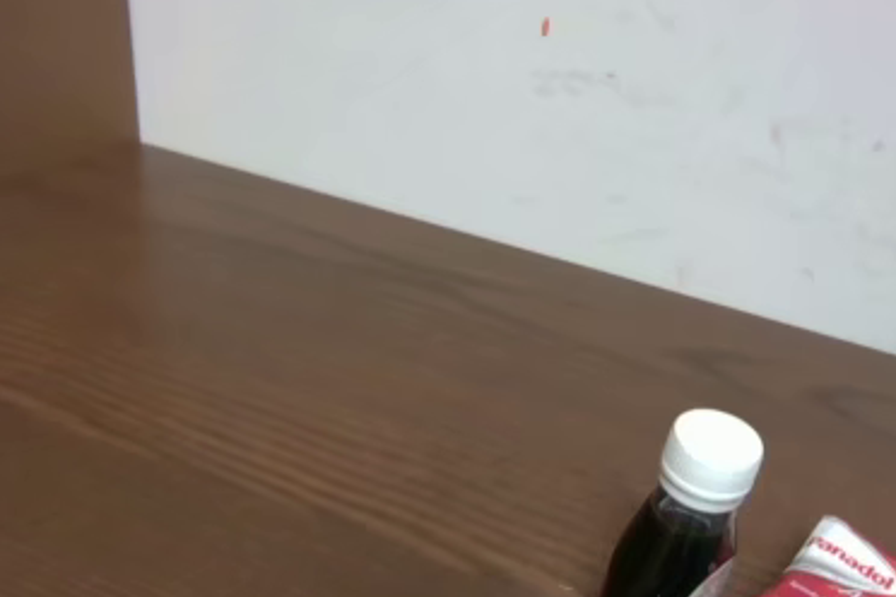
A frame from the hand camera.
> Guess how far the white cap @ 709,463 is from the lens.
around 9.4 in
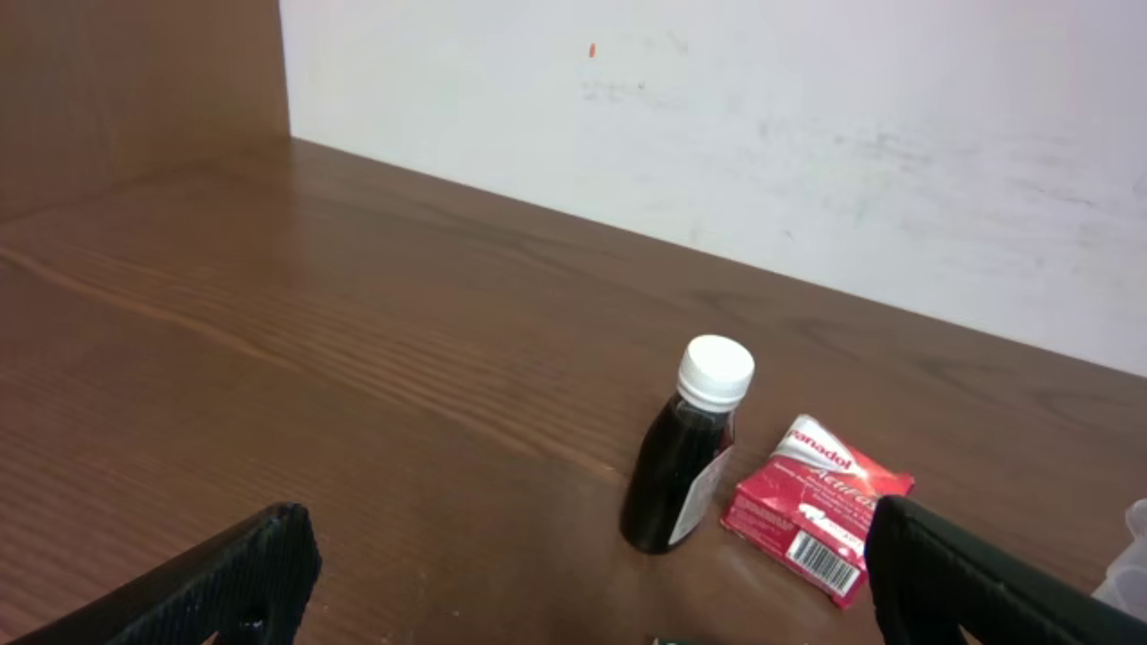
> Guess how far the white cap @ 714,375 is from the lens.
around 9.4 in
